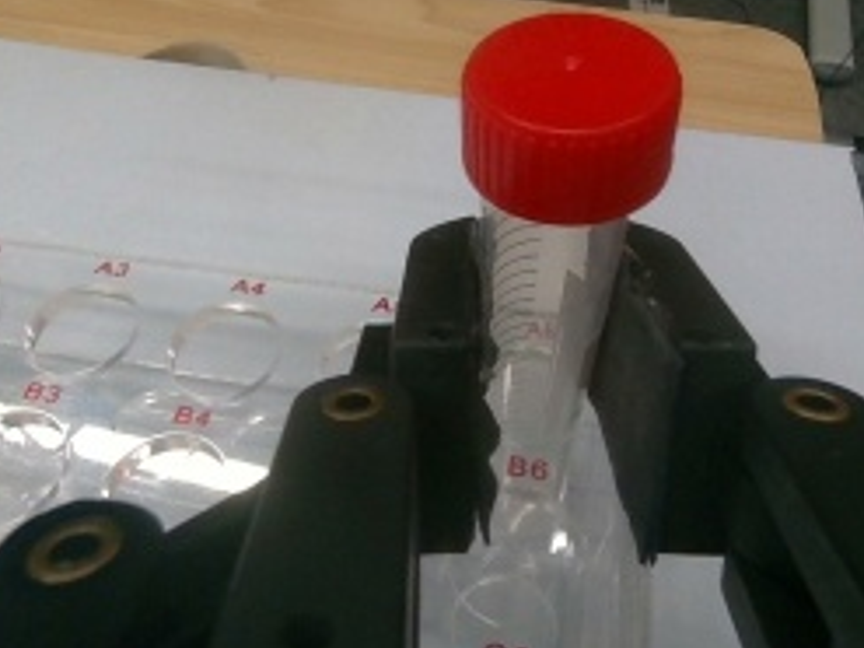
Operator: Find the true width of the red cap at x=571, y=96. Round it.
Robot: 2 cm.
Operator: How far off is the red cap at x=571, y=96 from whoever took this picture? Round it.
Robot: 6 cm.
